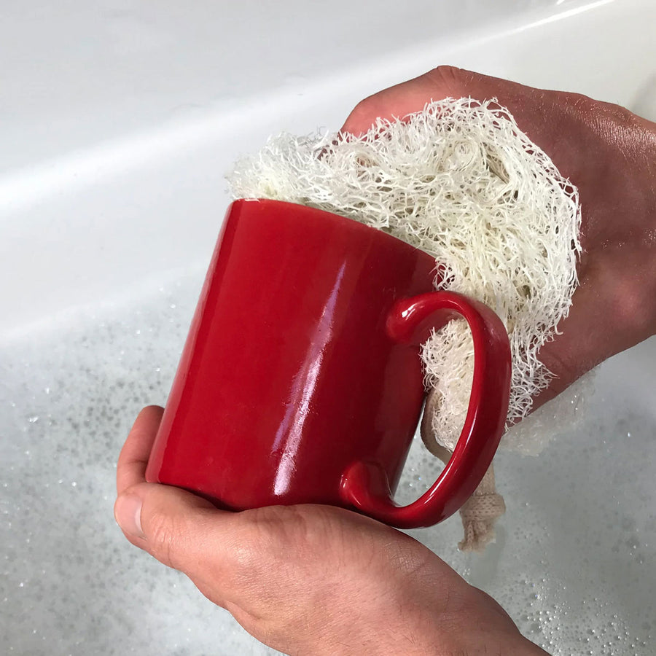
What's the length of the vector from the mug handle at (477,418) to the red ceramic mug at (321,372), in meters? 0.056 m
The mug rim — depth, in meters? 0.344 m
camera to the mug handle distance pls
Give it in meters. 0.336 m
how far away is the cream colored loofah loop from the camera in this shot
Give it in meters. 0.372 m
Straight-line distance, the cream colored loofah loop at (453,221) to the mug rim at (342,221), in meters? 0.050 m
